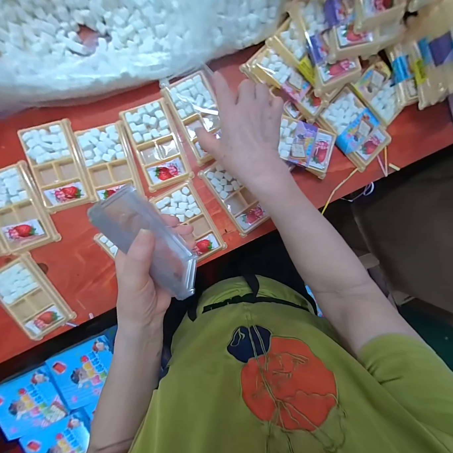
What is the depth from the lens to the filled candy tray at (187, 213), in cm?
34.8
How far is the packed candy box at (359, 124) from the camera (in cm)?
35.7
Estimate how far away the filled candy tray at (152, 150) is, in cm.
33.3
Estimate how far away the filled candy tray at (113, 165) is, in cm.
33.0
